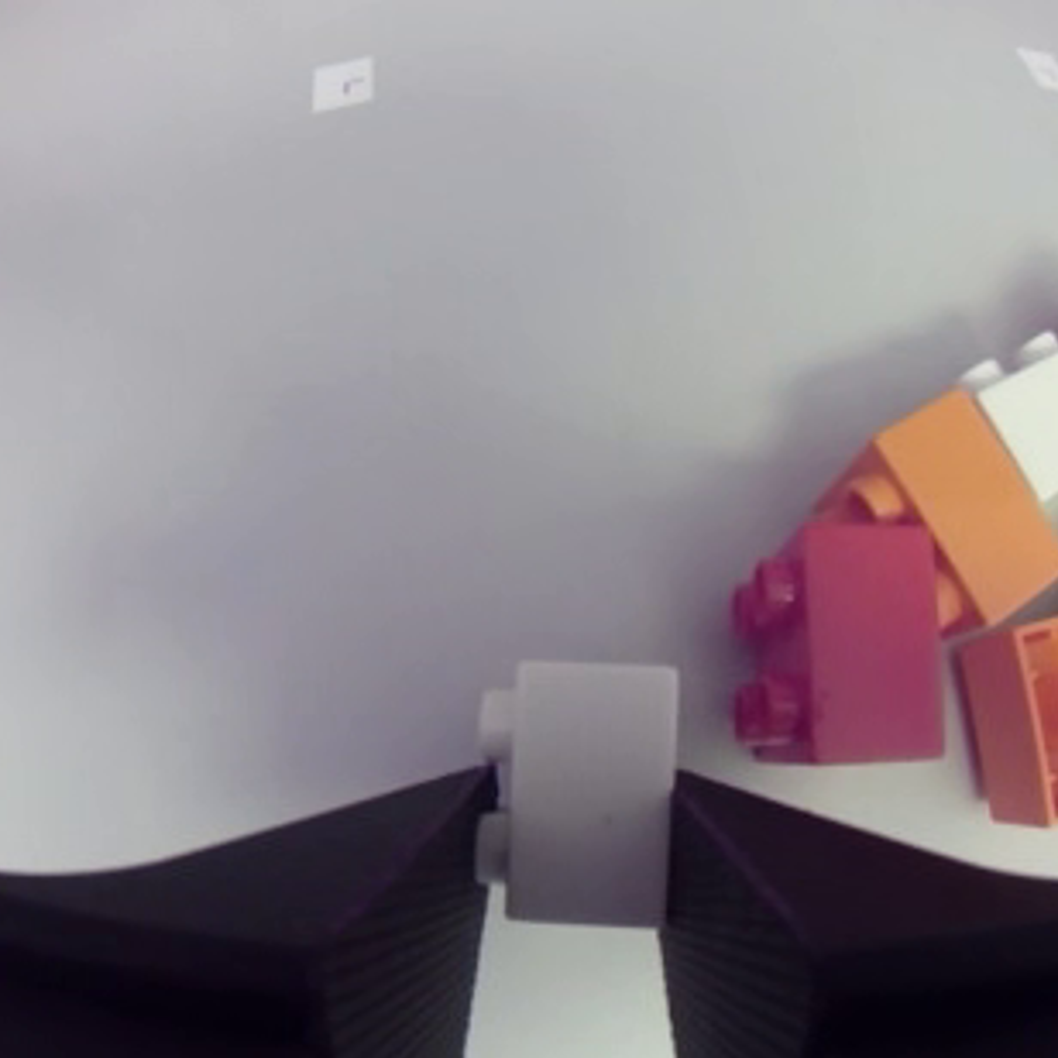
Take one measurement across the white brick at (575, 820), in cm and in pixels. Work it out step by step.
Real size ≈ 3.1 cm
Opposite edges: (573, 924), (580, 663)
Apparent size = √((580 - 573)² + (924 - 663)²) = 261 px
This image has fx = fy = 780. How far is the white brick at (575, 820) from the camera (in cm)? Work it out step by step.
Depth = focal length × real size / apparent size = 780 × 3.1 / 261 = 9.3 cm
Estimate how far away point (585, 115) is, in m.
0.154
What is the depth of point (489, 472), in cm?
13.4
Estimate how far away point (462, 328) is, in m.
0.140
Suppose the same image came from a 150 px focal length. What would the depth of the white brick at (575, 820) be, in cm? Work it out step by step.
Depth = focal length × real size / apparent size = 150 × 3.1 / 261 = 1.8 cm
